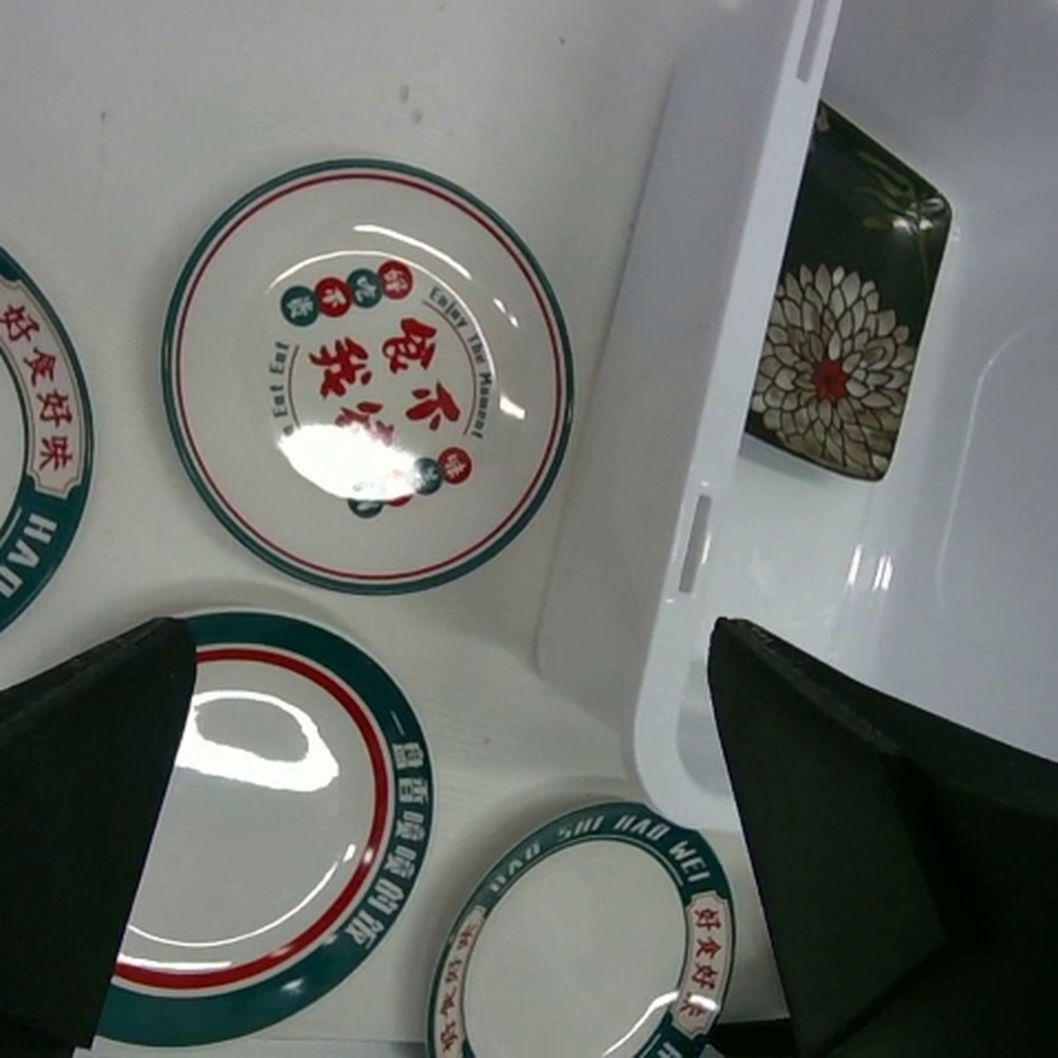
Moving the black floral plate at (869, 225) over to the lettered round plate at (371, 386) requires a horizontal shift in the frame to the left.
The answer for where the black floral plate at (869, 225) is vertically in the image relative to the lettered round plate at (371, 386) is up.
